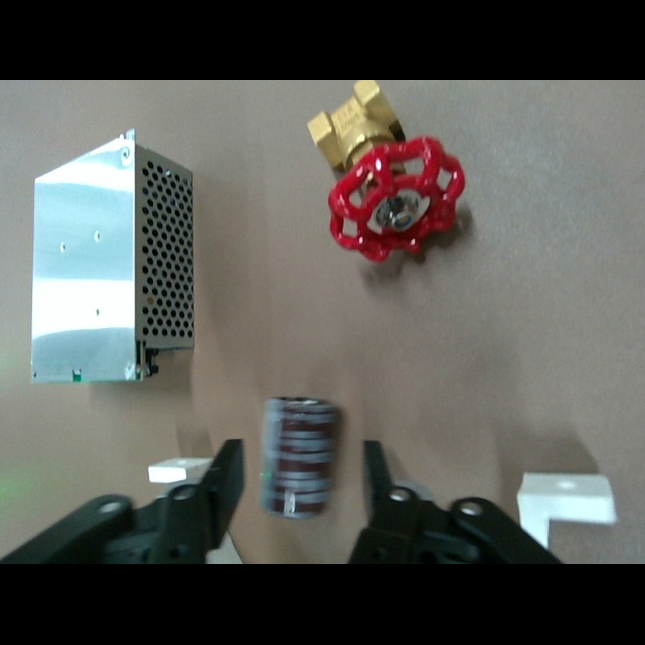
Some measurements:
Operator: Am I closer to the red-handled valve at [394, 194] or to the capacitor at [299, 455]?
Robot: Closest is the capacitor.
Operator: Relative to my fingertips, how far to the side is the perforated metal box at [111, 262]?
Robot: Should be 10.2 centimetres left.
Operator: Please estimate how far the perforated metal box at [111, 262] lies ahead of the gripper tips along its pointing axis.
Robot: 4.7 centimetres more.
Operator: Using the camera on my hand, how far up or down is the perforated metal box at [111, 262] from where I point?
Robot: You need 9.2 centimetres up.
